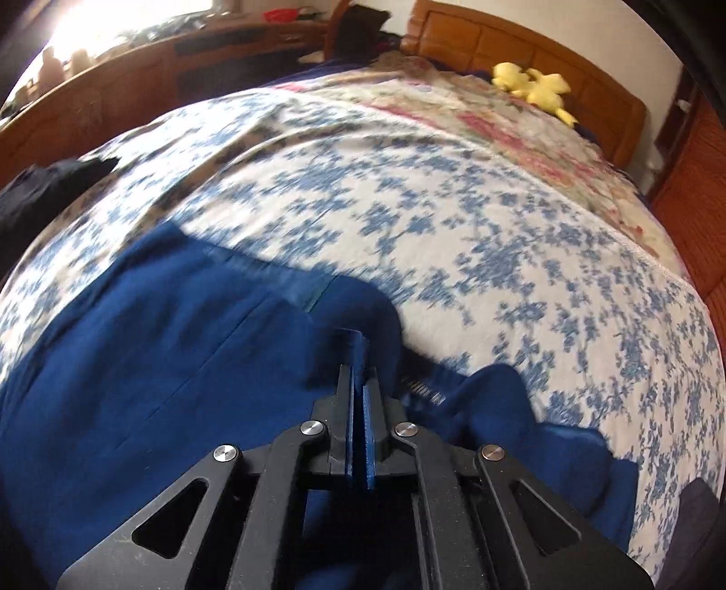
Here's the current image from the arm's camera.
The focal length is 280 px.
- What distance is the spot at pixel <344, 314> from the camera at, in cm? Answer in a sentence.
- From where the picture was taken, the spot at pixel <344, 314> is about 16.8cm away.
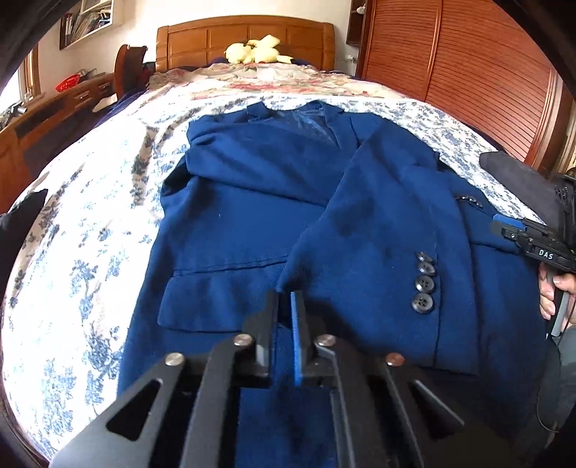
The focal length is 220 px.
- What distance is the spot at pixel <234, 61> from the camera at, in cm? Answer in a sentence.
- From where the picture was taken, the spot at pixel <234, 61> is about 113.1cm away.
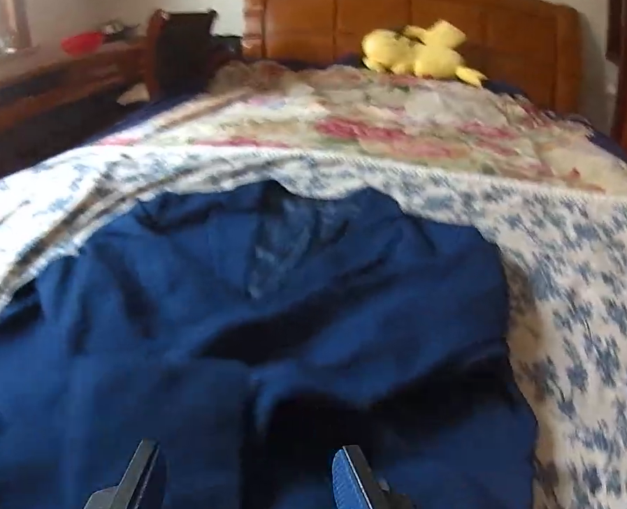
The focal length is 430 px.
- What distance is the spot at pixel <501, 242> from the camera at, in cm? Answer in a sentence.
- From where the picture was taken, the spot at pixel <501, 242> is about 50.7cm away.
